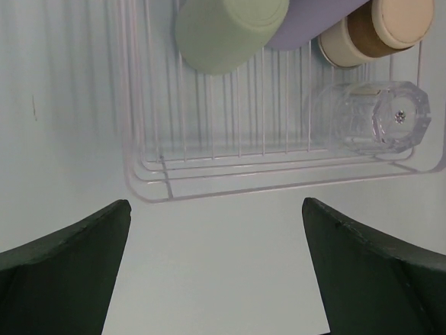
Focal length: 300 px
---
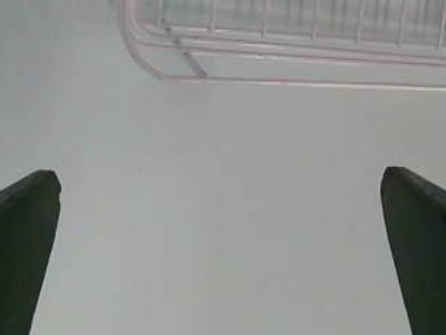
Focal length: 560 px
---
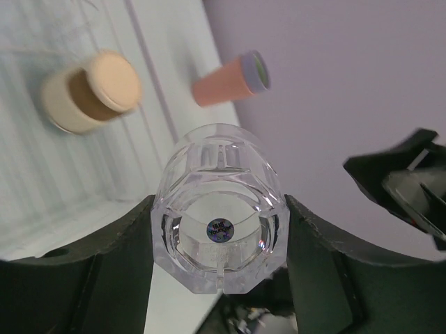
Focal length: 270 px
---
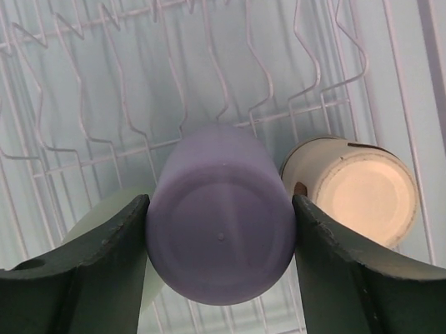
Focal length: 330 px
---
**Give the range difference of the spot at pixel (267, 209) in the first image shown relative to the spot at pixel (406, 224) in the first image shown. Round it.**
-6 cm

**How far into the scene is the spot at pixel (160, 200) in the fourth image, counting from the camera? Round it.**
12 cm

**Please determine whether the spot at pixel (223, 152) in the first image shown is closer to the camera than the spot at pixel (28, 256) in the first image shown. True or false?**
false

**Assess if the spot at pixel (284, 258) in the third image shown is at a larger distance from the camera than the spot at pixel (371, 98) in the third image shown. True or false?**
false

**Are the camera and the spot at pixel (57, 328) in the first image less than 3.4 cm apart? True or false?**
false

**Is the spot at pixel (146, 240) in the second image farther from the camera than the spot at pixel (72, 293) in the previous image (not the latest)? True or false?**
true

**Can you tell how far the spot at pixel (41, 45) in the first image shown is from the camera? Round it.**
28 cm

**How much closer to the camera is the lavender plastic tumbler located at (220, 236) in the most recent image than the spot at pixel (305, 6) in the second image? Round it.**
20 cm

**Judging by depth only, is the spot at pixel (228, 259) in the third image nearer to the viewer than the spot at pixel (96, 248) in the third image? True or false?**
false

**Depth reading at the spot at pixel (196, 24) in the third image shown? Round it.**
70 cm

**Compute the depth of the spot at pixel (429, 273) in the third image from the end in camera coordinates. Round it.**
12 cm

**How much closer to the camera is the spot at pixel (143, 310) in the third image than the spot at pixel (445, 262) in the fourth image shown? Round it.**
19 cm

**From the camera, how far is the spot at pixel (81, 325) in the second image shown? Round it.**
33 cm

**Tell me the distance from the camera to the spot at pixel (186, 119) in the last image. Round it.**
29 cm

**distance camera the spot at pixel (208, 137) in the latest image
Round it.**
16 cm

